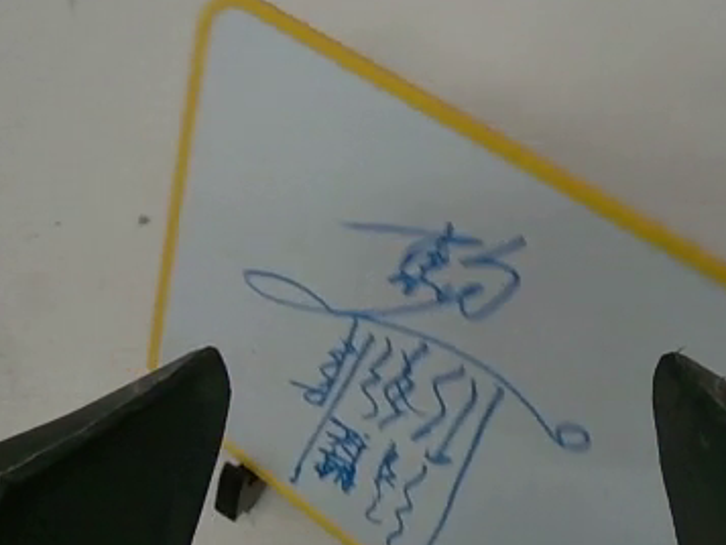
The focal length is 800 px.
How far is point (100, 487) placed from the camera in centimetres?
10.4

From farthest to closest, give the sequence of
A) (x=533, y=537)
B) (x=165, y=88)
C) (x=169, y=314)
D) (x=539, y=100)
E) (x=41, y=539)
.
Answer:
(x=165, y=88) > (x=539, y=100) > (x=169, y=314) > (x=533, y=537) > (x=41, y=539)

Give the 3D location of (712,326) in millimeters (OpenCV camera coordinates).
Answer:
(106, 16, 231)

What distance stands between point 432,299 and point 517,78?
18.1cm

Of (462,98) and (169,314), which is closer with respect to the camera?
(169,314)

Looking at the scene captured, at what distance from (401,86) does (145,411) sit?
0.182m

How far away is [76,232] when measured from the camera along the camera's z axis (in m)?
0.484

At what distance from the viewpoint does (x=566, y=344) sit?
265mm

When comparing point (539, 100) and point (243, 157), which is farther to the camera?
point (539, 100)

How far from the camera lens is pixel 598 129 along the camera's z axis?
401 mm

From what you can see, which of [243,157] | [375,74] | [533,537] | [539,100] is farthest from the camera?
[539,100]

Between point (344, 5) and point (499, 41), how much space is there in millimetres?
96

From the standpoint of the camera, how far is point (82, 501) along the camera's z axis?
3.90 inches

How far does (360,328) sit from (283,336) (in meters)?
0.043

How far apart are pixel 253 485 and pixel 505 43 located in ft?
0.866

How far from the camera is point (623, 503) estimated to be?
27.1 centimetres

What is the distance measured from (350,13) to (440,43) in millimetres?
58

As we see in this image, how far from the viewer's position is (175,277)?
377 mm

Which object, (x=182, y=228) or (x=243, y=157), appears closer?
(x=243, y=157)

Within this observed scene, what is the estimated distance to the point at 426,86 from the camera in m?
0.437

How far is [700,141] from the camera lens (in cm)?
38.3

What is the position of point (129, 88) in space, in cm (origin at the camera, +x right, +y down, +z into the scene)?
(-13.7, -11.0, 49.8)

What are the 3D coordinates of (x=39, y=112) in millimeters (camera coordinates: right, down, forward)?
(-194, -97, 513)
